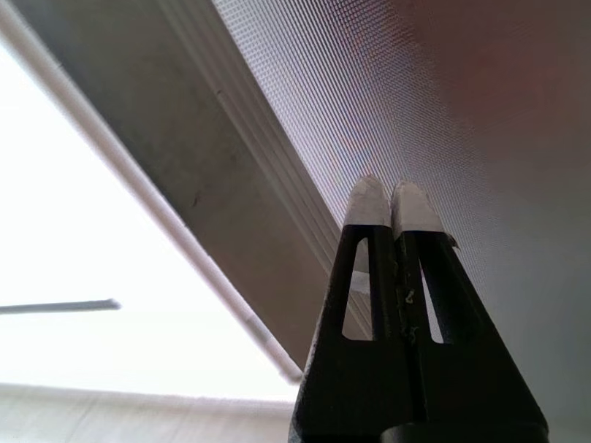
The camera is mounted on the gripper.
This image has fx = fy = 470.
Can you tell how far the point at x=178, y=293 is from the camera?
The point at x=178, y=293 sits about 140.2 cm away.

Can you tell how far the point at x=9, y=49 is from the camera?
The point at x=9, y=49 sits about 99.5 cm away.

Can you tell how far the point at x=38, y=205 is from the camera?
The point at x=38, y=205 sits about 141.9 cm away.

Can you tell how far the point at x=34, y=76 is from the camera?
The point at x=34, y=76 sits about 102.4 cm away.

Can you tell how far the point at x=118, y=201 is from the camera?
The point at x=118, y=201 sits about 120.4 cm away.

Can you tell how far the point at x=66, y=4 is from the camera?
The point at x=66, y=4 sits about 90.6 cm away.

